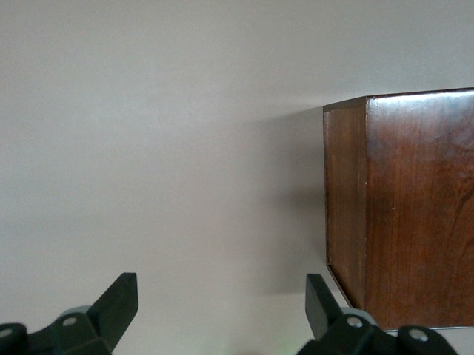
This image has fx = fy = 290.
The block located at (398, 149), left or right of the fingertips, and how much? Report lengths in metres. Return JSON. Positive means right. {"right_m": 0.22}
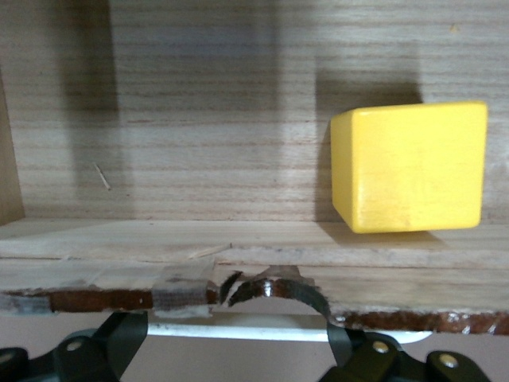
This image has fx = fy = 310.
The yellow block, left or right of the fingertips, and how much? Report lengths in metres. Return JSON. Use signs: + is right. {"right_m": 0.07}
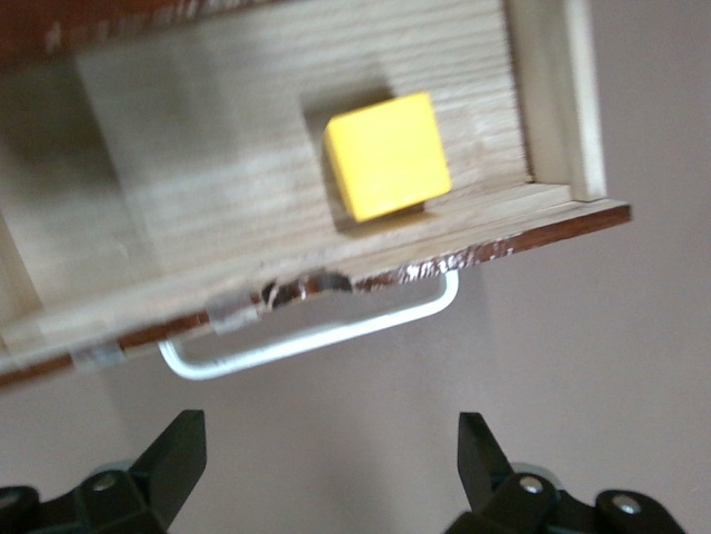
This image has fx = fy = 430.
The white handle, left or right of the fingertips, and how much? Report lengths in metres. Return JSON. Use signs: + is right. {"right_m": -0.01}
